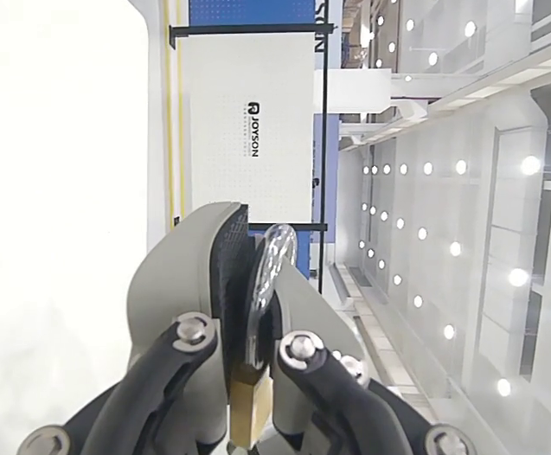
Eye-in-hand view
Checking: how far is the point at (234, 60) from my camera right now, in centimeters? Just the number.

301.6

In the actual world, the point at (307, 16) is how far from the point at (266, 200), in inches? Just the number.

52.3

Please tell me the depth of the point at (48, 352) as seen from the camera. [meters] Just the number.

0.407

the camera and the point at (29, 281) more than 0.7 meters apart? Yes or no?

no

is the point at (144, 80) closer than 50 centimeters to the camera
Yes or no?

no

